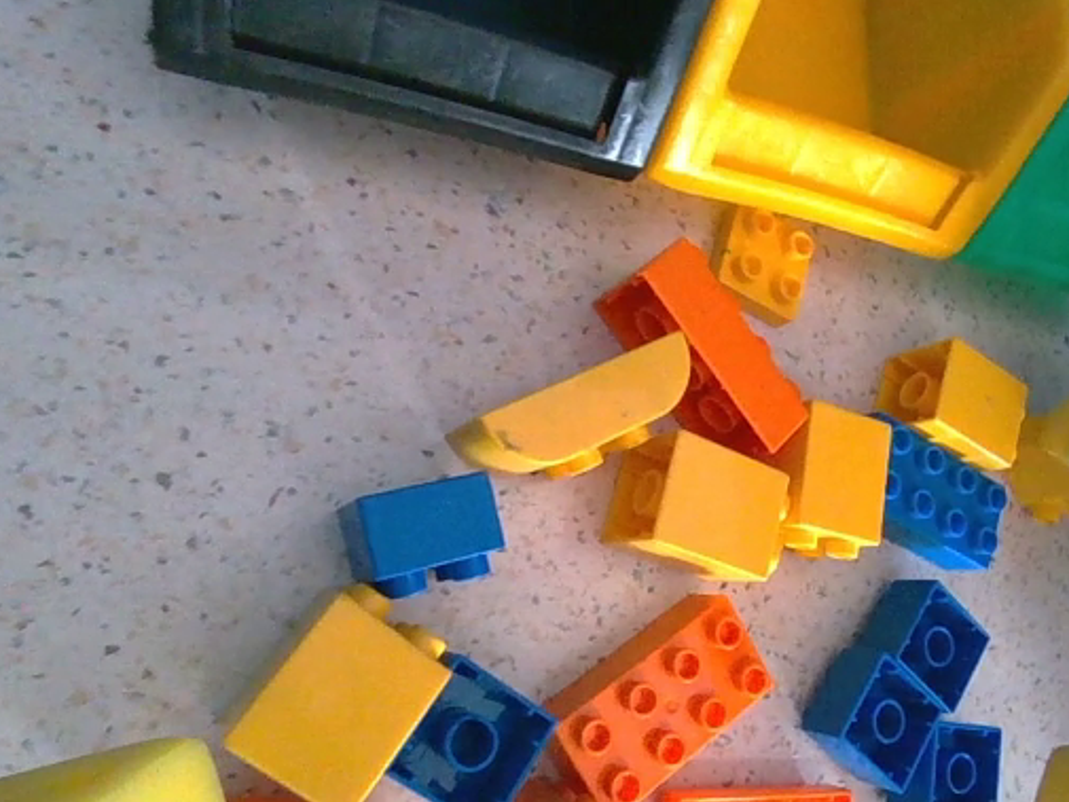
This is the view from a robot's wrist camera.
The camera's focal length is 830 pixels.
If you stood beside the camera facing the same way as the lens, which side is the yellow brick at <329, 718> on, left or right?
left
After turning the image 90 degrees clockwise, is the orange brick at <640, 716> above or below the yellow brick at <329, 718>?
below
